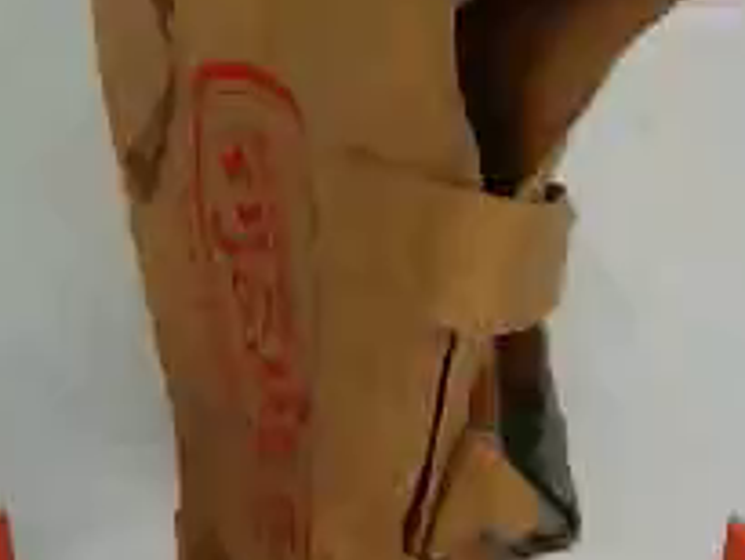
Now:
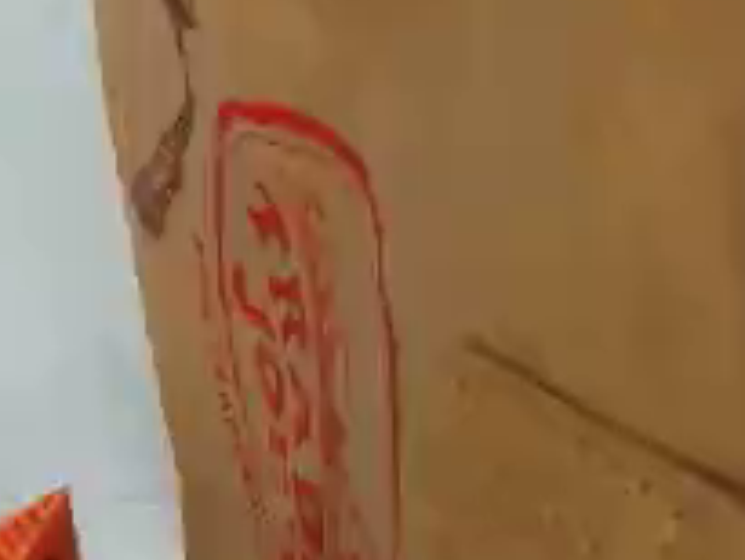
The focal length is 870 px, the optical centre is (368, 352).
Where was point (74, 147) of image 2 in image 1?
[76, 131]
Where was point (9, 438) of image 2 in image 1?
[25, 386]
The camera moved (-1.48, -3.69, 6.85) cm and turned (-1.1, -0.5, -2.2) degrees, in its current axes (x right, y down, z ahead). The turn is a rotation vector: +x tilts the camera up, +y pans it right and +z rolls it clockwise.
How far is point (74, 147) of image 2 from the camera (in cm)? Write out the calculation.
Match in image 1: (76, 131)
Lens distortion: small
With the camera's turn undone = (76, 131) rotated by (1.1, 0.5, 2.2) degrees = (92, 103)
Disparity in y = 103 - 147 = -44 px
Pixels from centre = 103 - 352 = -249 px
Depth = (focal length * move down - pixels from centre * move ahead) / disparity = (870 * (-3.69) - (-249) * 6.85) / (-44) = (-3210.3 - (-1705.65)) / (-44) = -1504.65 / (-44) = 34.2 cm
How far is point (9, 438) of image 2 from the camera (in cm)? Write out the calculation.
Match in image 1: (25, 386)
Lens distortion: small
With the camera's turn undone = (25, 386) rotated by (1.1, 0.5, 2.2) degrees = (33, 356)
Disparity in y = 356 - 438 = -82 px
Pixels from centre = 356 - 352 = 4 px
Depth = (focal length * move down - pixels from centre * move ahead) / disparity = (870 * (-3.69) - 4 * 6.85) / (-82) = (-3210.3 - 27.4) / (-82) = -3237.7 / (-82) = 39.5 cm
